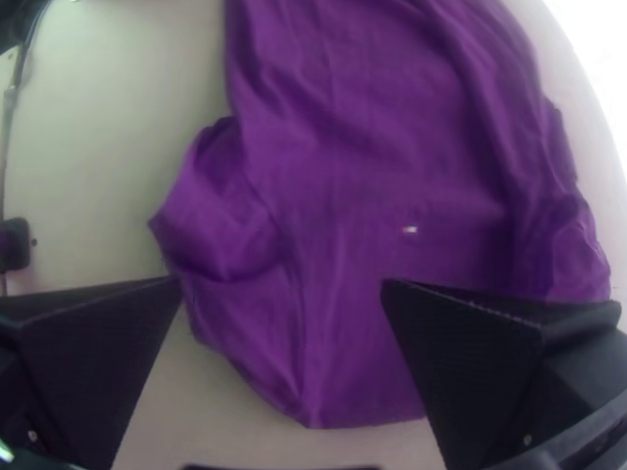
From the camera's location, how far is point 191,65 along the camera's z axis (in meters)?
0.234

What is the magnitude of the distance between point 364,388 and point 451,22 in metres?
0.332

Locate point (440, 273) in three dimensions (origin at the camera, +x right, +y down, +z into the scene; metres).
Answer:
(0.096, 0.031, 0.231)

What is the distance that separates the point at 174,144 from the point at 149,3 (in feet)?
0.593

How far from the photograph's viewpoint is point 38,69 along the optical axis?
213mm

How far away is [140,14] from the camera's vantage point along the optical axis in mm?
234

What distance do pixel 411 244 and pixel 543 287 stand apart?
0.362 ft

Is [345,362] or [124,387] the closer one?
[124,387]

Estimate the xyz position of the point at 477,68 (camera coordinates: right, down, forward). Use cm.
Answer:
(15.4, -14.6, 23.8)

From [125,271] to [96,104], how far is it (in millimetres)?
151

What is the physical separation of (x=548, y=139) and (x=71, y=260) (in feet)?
1.473

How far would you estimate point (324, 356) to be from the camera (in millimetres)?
203

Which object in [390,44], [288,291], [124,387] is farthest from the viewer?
[390,44]

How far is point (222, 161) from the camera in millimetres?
195

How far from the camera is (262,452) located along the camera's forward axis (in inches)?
8.07

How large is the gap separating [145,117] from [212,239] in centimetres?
13.3

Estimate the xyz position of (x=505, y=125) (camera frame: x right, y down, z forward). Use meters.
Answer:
(0.172, -0.090, 0.236)

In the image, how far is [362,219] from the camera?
0.216 meters

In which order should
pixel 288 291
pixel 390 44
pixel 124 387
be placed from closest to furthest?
pixel 124 387
pixel 288 291
pixel 390 44

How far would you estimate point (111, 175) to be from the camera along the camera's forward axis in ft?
0.704

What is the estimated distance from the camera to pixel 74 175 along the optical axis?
0.688 ft

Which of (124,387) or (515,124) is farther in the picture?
(515,124)
